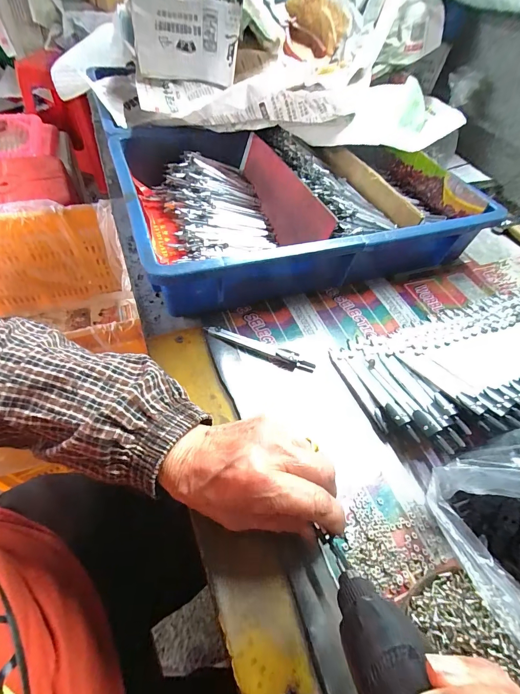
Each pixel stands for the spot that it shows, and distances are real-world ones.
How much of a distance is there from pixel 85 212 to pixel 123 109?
239 mm

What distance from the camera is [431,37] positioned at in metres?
0.48

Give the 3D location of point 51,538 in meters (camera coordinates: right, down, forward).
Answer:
(-0.208, 0.191, 0.315)

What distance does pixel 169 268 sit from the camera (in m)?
0.28

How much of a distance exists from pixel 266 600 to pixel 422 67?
732 millimetres

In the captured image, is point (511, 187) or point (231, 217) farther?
point (511, 187)

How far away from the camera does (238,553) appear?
0.23m

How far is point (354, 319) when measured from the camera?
14.81 inches

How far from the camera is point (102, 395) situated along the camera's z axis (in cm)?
23.8

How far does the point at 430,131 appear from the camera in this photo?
1.568ft

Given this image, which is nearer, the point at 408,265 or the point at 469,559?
the point at 469,559

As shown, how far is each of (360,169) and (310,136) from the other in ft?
0.27

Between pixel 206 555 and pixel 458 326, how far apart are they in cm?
33.2

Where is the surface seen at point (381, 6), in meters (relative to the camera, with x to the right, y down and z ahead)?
(0.164, -0.463, 0.458)

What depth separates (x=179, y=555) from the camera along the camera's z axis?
1.321 ft

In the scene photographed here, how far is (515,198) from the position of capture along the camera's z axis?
55.3 cm

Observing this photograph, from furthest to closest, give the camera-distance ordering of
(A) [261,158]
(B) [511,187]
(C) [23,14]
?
(C) [23,14]
(B) [511,187]
(A) [261,158]

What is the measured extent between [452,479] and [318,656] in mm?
143

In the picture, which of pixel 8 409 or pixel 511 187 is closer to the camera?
pixel 8 409

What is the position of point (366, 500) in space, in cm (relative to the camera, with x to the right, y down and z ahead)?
(8.2, 12.0, 25.5)

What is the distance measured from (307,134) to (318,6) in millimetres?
226

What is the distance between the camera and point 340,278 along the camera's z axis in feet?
1.26

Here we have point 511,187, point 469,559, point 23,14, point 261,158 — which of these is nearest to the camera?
point 469,559
